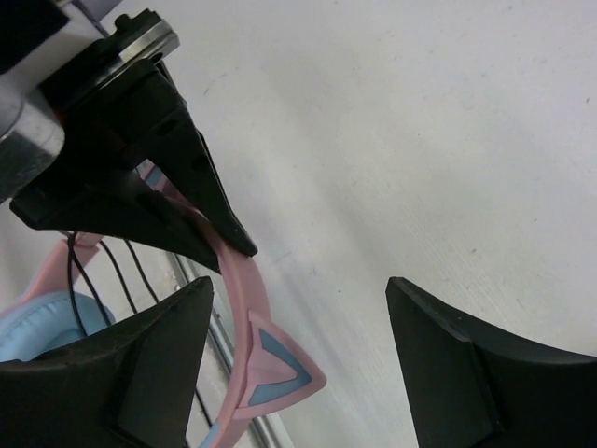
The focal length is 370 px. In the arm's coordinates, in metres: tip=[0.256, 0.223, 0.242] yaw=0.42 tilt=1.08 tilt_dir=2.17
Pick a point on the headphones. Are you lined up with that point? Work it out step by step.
Headphones: at (274, 375)
Going straight down, the gripper lands at: (376, 296)
Offset right in the picture ≈ -0.023 m
Offset up in the picture ≈ -0.042 m
Picture right, in the arm's axes = (cos(yaw), sin(yaw)) = (cos(0.42), sin(0.42)) = (0.913, 0.408)
Picture up, in the arm's axes = (-sin(yaw), cos(yaw)) = (-0.408, 0.913)
Move = offset right × picture right + offset up × picture up = -0.023 × (0.913, 0.408) + (-0.042) × (-0.408, 0.913) = (-0.004, -0.048) m
Target = tip + move = (0.256, 0.223) + (-0.004, -0.048) = (0.252, 0.175) m
Distance to move = √((-0.004)² + (-0.048)²) = 0.048 m
Lined up (within 0.02 m)? 0.048 ≥ 0.02, so no
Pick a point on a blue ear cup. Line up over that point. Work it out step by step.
Blue ear cup: at (42, 326)
Going straight down, the gripper lands at: (376, 296)
Offset right in the picture ≈ -0.177 m
Offset up in the picture ≈ -0.021 m
Picture right, in the arm's axes = (cos(yaw), sin(yaw)) = (cos(0.42), sin(0.42)) = (0.913, 0.408)
Picture up, in the arm's axes = (-sin(yaw), cos(yaw)) = (-0.408, 0.913)
Move = offset right × picture right + offset up × picture up = -0.177 × (0.913, 0.408) + (-0.021) × (-0.408, 0.913) = (-0.153, -0.091) m
Target = tip + move = (0.256, 0.223) + (-0.153, -0.091) = (0.103, 0.132) m
Distance to move = √((-0.153)² + (-0.091)²) = 0.178 m
Lined up already (within 0.02 m)? 0.178 ≥ 0.02, so no
